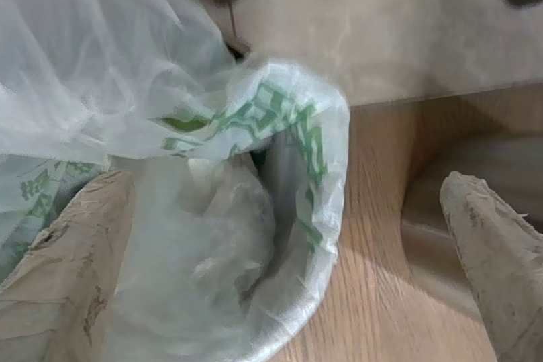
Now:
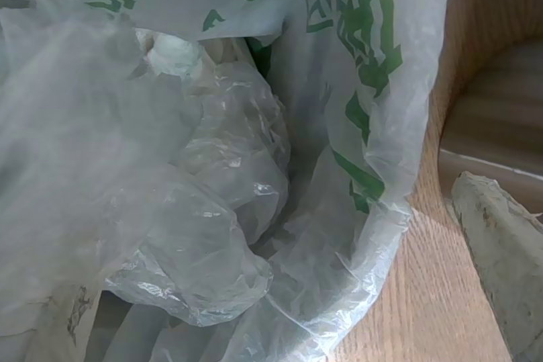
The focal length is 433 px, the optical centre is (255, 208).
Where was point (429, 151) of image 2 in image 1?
[393, 222]
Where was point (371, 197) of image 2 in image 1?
[315, 244]
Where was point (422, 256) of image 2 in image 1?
[392, 310]
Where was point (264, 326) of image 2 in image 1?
[256, 322]
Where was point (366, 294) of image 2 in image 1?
[314, 299]
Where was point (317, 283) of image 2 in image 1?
[287, 294]
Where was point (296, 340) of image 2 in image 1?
[274, 328]
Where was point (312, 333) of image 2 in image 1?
[284, 324]
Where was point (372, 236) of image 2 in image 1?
[316, 265]
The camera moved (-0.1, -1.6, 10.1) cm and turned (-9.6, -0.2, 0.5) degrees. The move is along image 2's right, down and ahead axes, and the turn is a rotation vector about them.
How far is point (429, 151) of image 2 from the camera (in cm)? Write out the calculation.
In image 1: (393, 222)
Lens distortion: small
With the camera's turn undone = (393, 222) rotated by (9.6, 0.2, -0.5) degrees = (396, 148)
Disparity in x = 396 - 429 = -33 px
Pixels from centre = 396 - 255 = 141 px
Depth = (focal length * move right - pixels from centre * move ahead) / disparity = (433 * (-0.1) - 141 * 10.1) / (-33) = (-43.3 - 1424.1) / (-33) = -1467.4 / (-33) = 44.5 cm
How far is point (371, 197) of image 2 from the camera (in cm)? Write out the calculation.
In image 1: (315, 244)
Lens distortion: small
With the camera's turn undone = (315, 244) rotated by (9.6, 0.2, -0.5) degrees = (317, 171)
Disparity in x = 317 - 371 = -54 px
Pixels from centre = 317 - 255 = 62 px
Depth = (focal length * move right - pixels from centre * move ahead) / disparity = (433 * (-0.1) - 62 * 10.1) / (-54) = (-43.3 - 626.2) / (-54) = -669.5 / (-54) = 12.4 cm
